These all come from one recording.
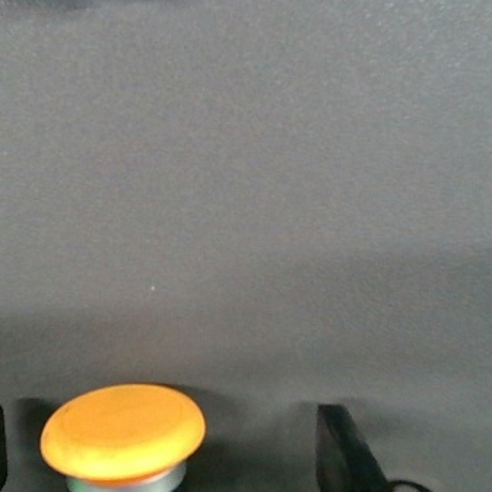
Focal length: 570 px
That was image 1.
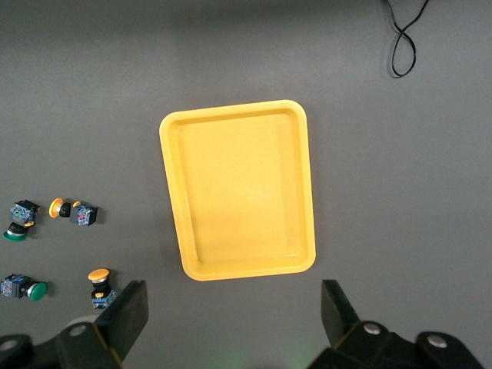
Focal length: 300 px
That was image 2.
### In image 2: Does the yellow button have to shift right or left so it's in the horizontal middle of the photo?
Right.

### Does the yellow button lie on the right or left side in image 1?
Left.

